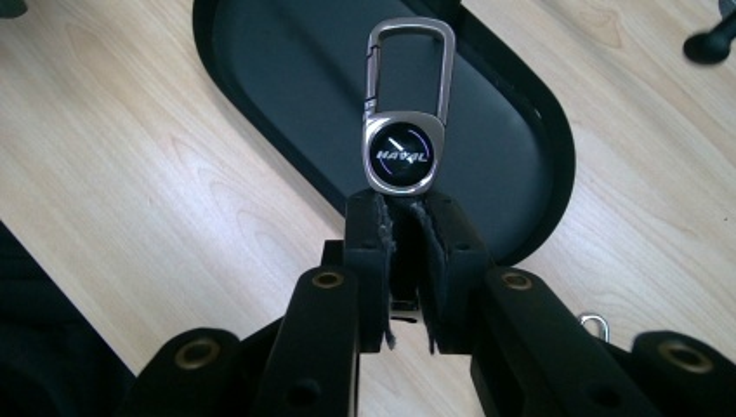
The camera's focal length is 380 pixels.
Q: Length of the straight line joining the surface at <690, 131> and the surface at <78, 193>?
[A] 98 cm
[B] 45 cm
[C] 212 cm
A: B
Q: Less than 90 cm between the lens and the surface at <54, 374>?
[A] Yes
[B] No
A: A
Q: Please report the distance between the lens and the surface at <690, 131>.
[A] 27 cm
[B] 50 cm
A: A
